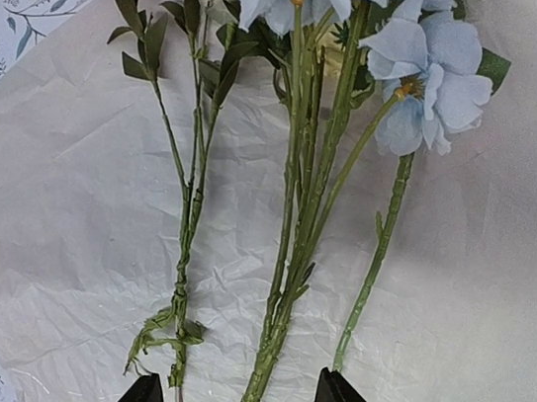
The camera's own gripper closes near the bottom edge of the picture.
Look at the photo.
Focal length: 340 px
**Find the left/right offset of the paper located at column 64, row 180 relative to the tips of the gripper. Give it in m. Use signs: + is right.**
-0.124

**In the gripper's camera frame: up or down to point at the paper located at column 64, row 180?**
up

